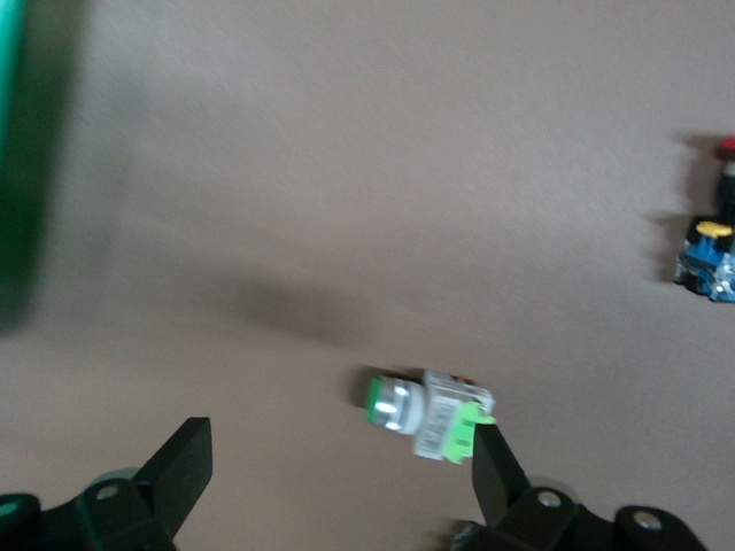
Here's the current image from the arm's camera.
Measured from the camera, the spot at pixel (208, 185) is 219 millimeters away.
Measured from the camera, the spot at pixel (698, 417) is 263 millimeters away.
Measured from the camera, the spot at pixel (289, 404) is 253 millimeters away.
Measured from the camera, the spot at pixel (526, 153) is 220 millimeters away.
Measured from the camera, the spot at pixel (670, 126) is 218 millimeters away.
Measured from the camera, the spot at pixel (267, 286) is 234 millimeters away.
